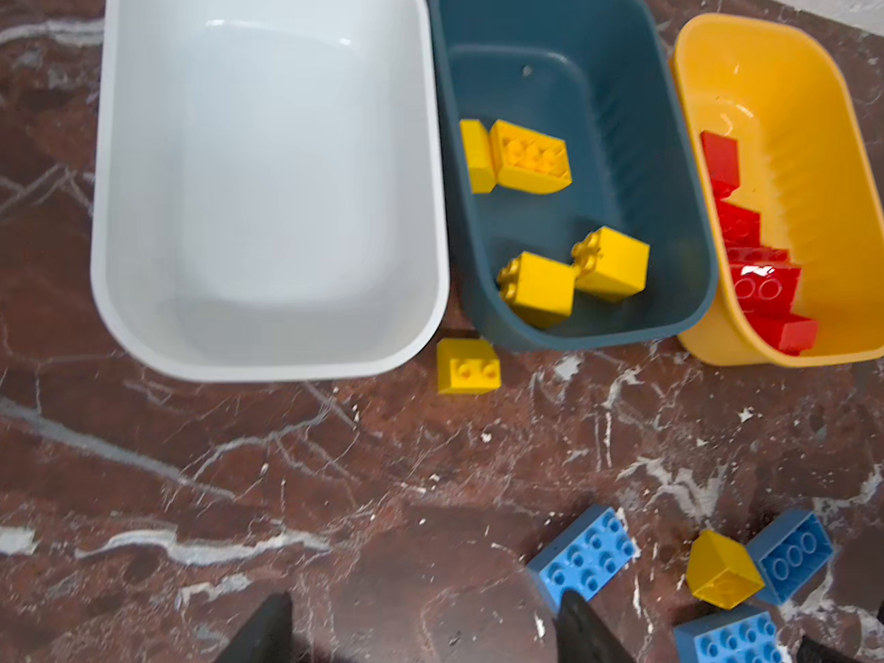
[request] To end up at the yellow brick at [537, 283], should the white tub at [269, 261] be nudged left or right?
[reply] Right
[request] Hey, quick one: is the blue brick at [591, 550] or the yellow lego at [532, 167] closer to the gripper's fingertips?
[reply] The blue brick
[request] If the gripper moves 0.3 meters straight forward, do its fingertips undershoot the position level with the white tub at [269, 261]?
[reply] No
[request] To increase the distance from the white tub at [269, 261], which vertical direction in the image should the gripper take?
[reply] Down
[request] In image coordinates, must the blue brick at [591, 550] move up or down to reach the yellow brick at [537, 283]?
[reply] Up
